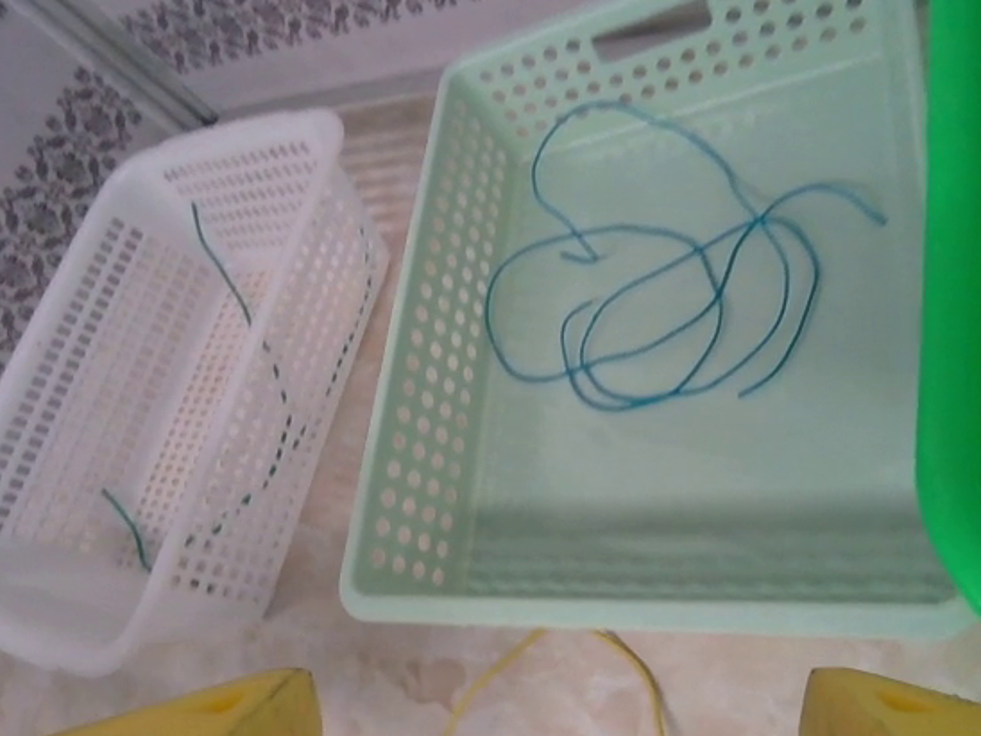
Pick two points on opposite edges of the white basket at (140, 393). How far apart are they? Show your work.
Physical size ≈ 35.1 cm
Edge pixels: (70, 671), (262, 118)
Size in pixels = √((262 − 70)² + (671 − 118)²) = 585 px
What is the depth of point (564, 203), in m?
0.452
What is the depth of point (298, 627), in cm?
42.7
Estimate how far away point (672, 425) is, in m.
0.360
